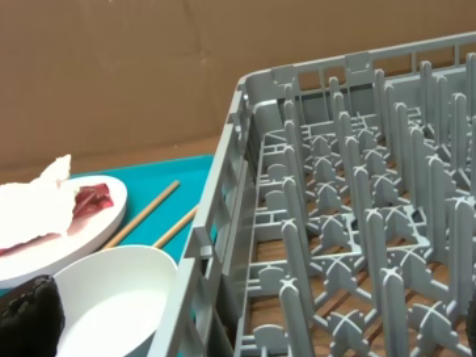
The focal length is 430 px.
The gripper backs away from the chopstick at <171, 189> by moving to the right.
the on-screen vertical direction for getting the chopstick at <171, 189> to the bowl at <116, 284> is down
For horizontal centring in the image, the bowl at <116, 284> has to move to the right.
